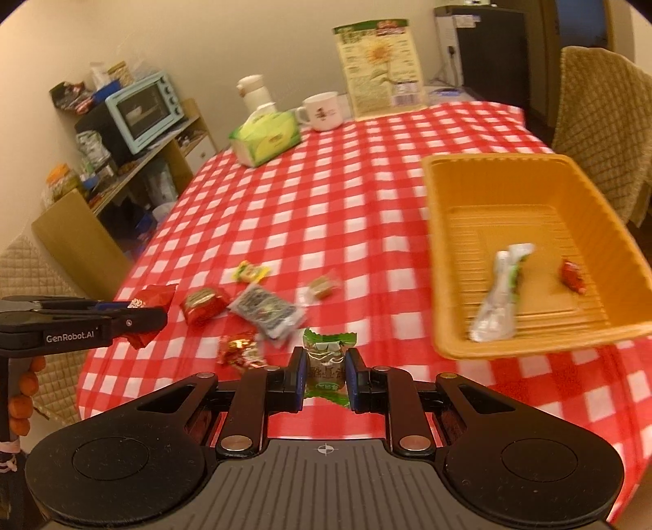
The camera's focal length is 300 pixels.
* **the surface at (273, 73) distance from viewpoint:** 1.171 meters
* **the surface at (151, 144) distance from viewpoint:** 1.098 meters
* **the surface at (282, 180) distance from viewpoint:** 0.549 meters
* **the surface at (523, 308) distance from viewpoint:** 0.248 meters
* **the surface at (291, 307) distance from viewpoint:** 0.305 meters
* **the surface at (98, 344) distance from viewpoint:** 0.145 meters
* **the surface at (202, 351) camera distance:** 0.319 meters
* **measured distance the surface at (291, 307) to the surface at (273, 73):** 1.338 meters
